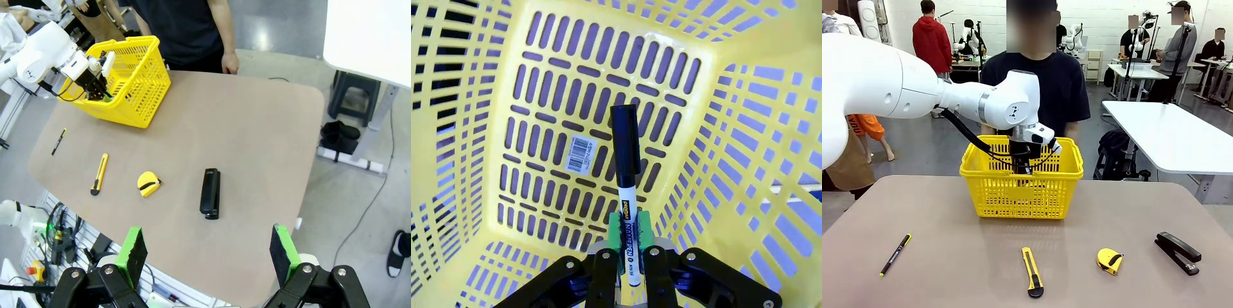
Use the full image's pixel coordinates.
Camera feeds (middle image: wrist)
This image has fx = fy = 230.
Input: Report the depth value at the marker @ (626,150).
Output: The marker @ (626,150) sits about 12.9cm away.
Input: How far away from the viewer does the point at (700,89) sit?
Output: 19.9cm.
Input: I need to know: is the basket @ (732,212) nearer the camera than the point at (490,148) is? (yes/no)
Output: yes
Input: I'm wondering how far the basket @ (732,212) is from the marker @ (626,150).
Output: I get 7.9cm.
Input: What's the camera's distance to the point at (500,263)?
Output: 23.0cm from the camera.
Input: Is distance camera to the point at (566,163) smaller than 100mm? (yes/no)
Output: no
